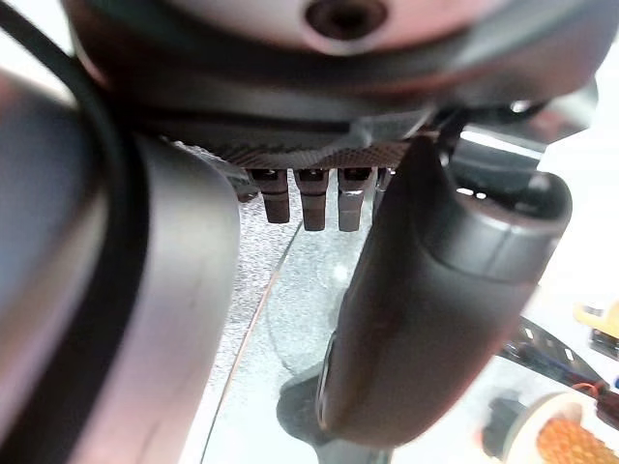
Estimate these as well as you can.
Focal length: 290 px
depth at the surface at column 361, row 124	63 mm
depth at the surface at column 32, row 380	53 mm
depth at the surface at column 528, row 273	55 mm
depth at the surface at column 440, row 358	67 mm
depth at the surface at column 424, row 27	46 mm
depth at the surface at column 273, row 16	44 mm
